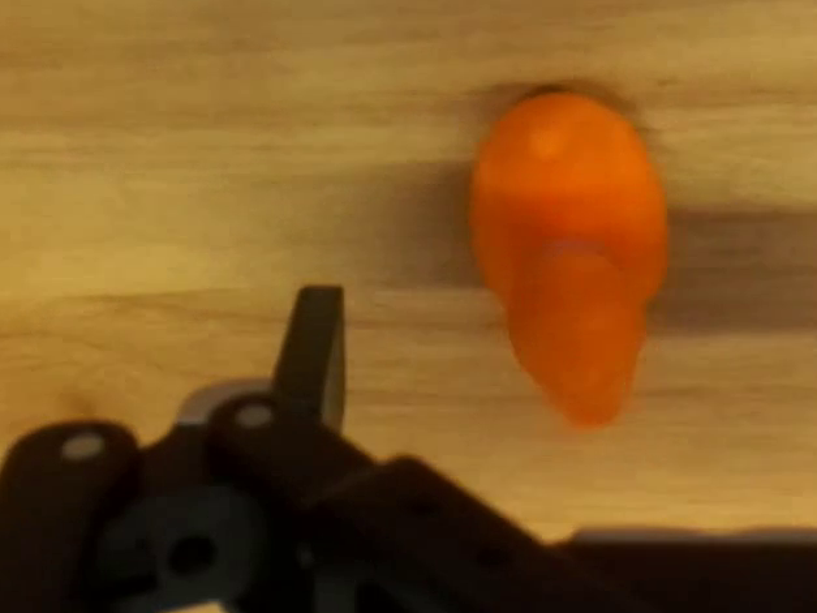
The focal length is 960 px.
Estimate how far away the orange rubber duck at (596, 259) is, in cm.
18.1
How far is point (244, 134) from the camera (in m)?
0.198
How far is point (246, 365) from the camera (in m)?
0.224
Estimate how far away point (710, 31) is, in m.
0.178
